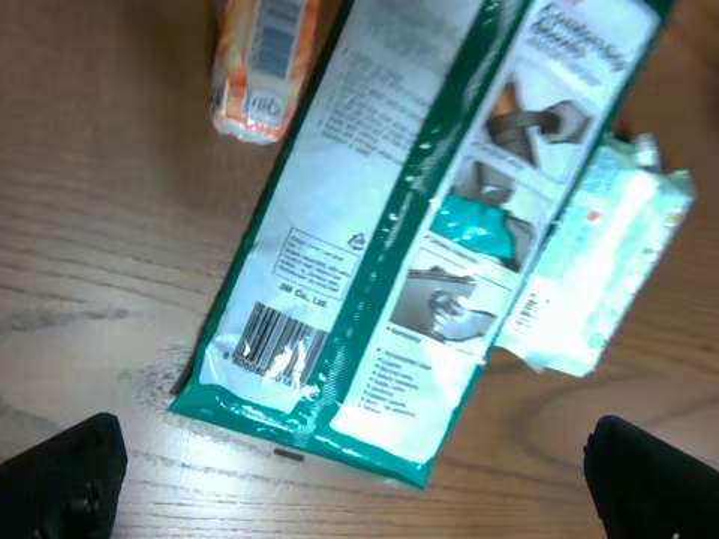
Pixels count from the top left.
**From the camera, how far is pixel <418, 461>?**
Pixel <418, 461> has a depth from the camera of 257 mm.

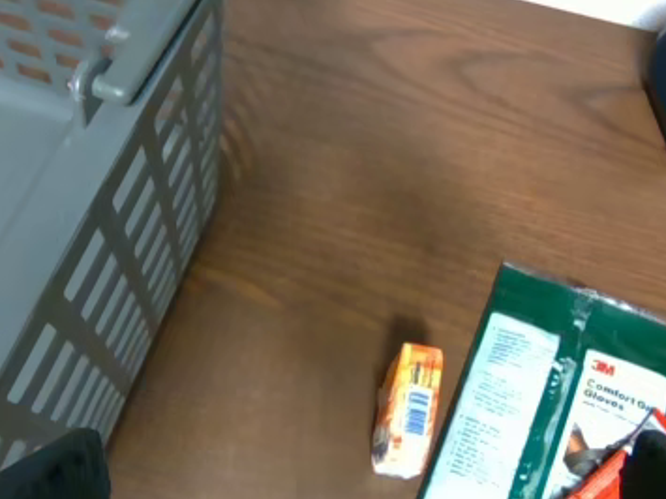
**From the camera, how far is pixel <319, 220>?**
Pixel <319, 220> has a depth from the camera of 463 mm.

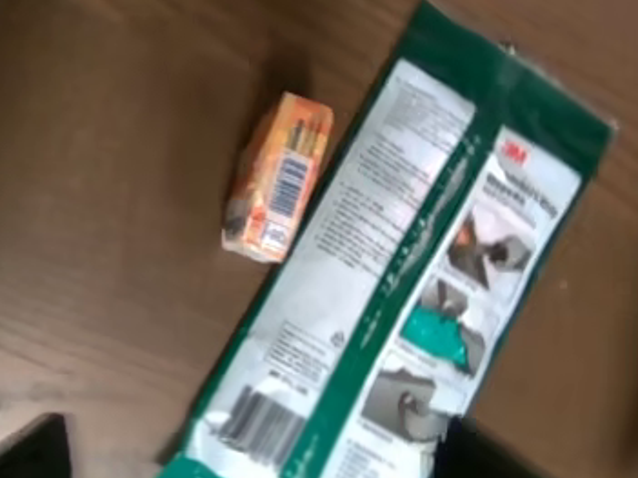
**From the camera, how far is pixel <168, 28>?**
Pixel <168, 28> has a depth from the camera of 302 mm.

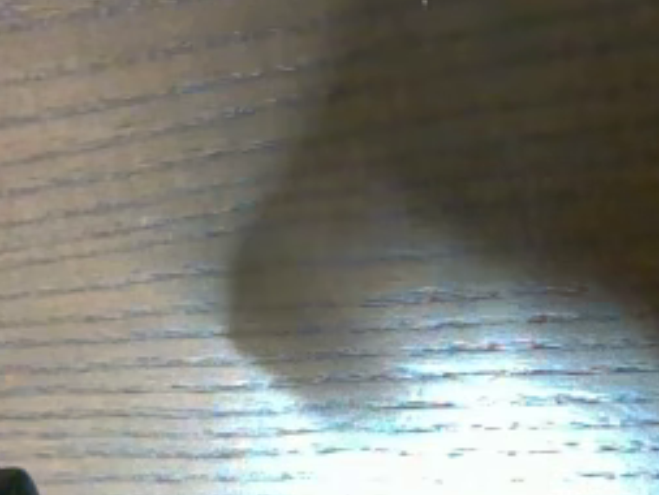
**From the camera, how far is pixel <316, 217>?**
Pixel <316, 217> has a depth from the camera of 118 mm.

